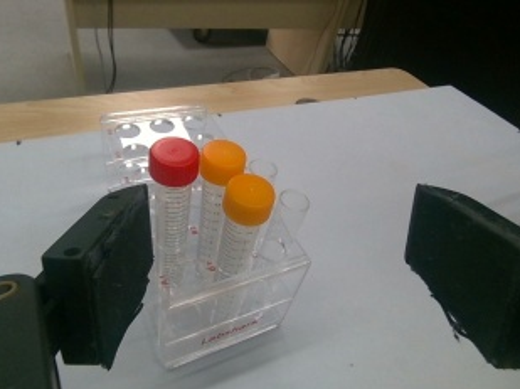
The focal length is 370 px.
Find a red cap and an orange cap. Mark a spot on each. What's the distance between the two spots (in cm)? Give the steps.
Red cap: pixel (174, 155), depth ≈ 14.9 cm
Orange cap: pixel (248, 197), depth ≈ 14.7 cm
Difference across the image ≈ 3.5 cm
Depth difference = 14.9 - 14.7 = 0.2 cm
Distance = sqrt(difference across the image^2 + depth difference^2) = sqrt(3.5^2 + 0.2^2) = 3.5 cm
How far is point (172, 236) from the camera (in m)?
0.180
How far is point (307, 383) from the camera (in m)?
0.217
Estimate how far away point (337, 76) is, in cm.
58.2
